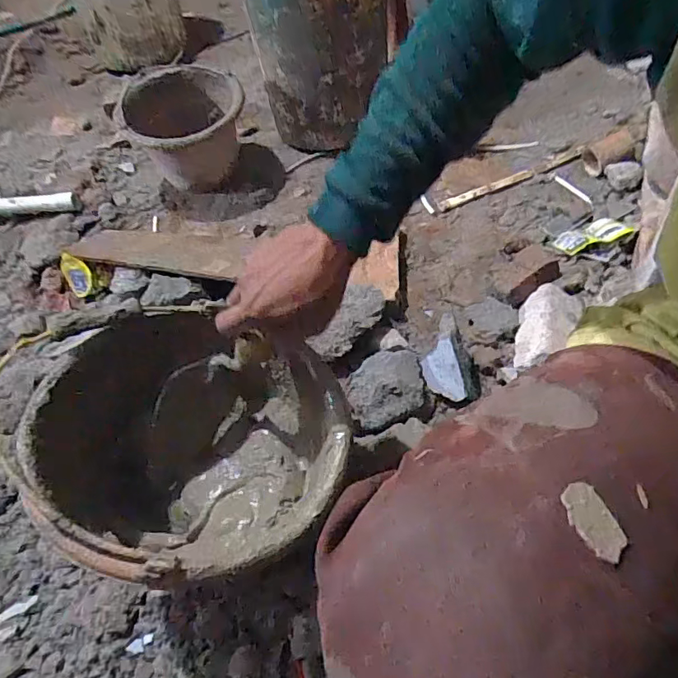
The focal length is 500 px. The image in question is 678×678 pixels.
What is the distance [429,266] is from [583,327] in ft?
1.40

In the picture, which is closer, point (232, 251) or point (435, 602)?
point (435, 602)

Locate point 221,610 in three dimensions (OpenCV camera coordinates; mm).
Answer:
(-127, 294, 542)

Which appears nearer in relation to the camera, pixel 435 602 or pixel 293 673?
pixel 435 602

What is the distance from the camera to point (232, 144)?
95.2 centimetres

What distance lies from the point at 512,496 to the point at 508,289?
0.66 meters

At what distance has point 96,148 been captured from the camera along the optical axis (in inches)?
45.11

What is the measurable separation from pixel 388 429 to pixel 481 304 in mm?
286

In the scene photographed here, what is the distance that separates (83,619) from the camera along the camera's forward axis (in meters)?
0.52

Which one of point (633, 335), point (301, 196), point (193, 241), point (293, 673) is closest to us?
point (633, 335)

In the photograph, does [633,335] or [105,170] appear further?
[105,170]

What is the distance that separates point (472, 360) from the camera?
0.74 m

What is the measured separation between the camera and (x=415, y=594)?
168 mm

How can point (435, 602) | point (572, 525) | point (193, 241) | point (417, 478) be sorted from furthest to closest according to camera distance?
point (193, 241) > point (417, 478) > point (572, 525) > point (435, 602)

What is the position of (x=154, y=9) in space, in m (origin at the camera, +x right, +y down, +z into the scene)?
(-0.491, -0.875, 1.332)

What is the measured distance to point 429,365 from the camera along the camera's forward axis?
26.85 inches

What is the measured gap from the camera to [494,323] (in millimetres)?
768

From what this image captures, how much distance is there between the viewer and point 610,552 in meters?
0.18

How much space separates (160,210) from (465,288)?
617mm

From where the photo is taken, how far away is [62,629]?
0.52 meters

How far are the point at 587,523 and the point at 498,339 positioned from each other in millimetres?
584

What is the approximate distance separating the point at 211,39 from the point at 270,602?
58.90 inches

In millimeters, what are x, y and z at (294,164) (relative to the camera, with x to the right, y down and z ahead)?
(-94, -372, 1067)
